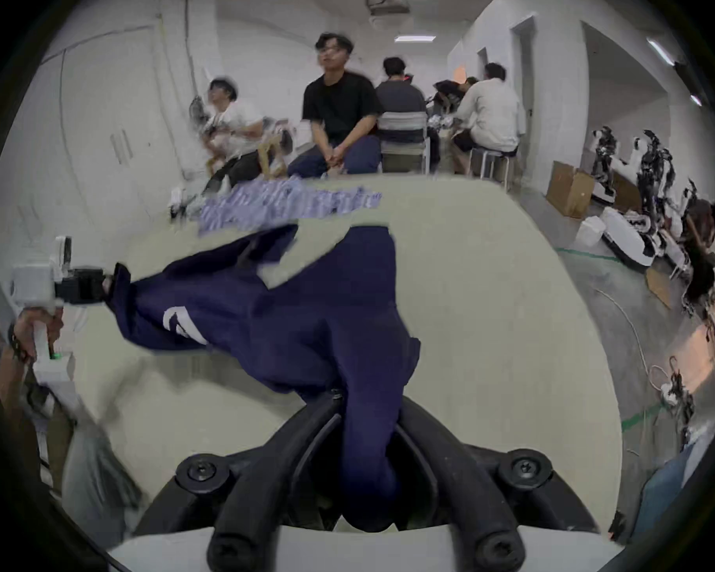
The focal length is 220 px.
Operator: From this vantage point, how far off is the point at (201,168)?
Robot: The distance between the camera and the point at (201,168) comes out to 164.4cm.
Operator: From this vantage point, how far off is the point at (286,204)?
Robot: The distance between the camera and the point at (286,204) comes out to 68.3cm.
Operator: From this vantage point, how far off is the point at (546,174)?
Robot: The distance between the camera and the point at (546,174) comes out to 163.5cm.
